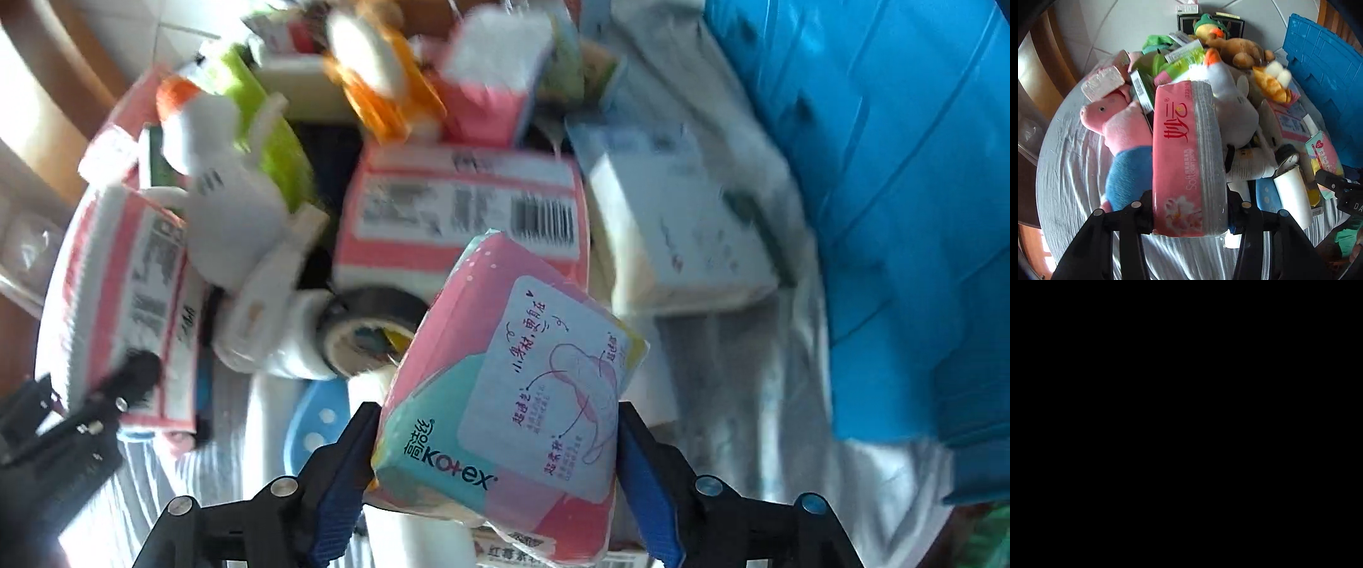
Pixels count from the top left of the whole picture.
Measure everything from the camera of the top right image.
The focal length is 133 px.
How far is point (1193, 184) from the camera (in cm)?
7.5
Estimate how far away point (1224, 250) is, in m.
0.153
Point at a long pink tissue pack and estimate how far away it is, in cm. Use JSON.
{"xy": [1186, 155], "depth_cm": 8.1}
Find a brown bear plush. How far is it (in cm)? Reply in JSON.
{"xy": [1240, 51], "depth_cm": 21.2}
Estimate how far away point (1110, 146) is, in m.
0.162
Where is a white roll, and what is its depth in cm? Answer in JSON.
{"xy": [1292, 193], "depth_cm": 13.7}
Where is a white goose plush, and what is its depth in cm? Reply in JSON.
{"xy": [1231, 108], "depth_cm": 13.3}
